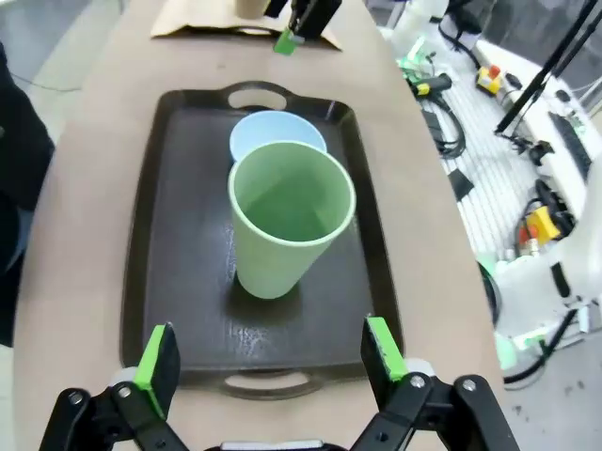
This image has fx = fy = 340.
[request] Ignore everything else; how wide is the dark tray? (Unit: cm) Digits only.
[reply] 28.6
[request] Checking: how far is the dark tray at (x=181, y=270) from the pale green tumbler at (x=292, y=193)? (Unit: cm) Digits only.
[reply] 15.4
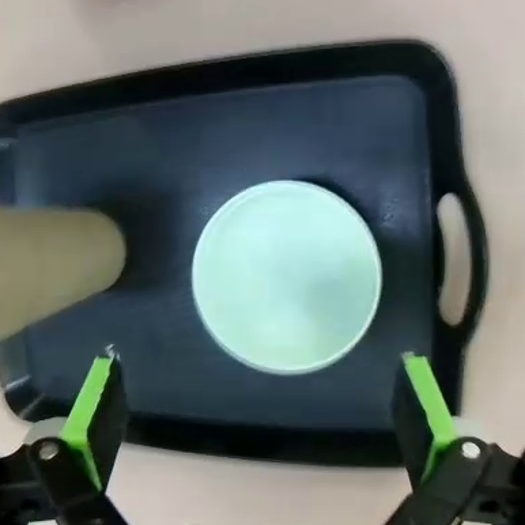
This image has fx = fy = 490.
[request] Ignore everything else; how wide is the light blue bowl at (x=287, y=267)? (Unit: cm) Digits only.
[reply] 11.4
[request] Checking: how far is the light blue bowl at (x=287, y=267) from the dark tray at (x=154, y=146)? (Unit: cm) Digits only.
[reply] 15.0
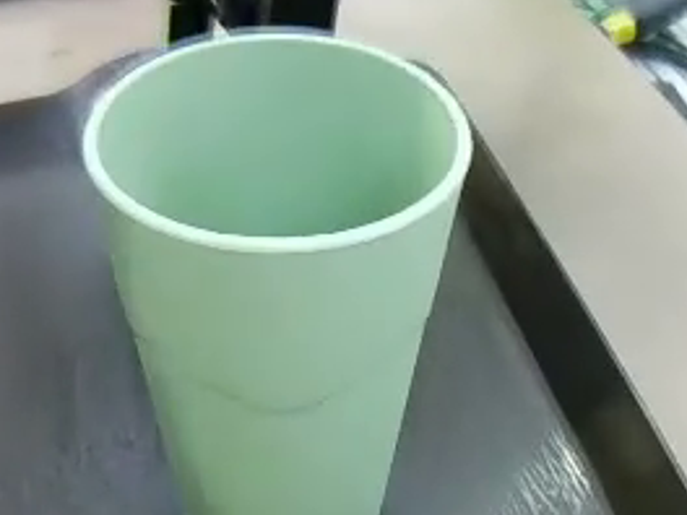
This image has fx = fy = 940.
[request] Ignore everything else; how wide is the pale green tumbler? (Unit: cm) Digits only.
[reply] 7.4
